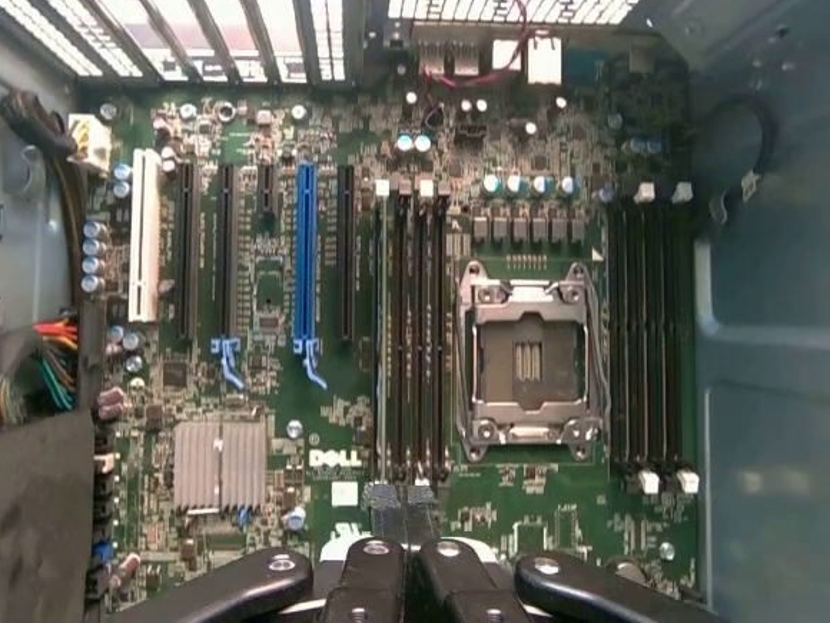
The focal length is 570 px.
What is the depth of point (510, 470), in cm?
29.6
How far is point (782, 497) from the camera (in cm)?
24.3
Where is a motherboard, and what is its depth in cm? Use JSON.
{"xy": [408, 282], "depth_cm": 29.8}
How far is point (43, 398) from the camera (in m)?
0.266
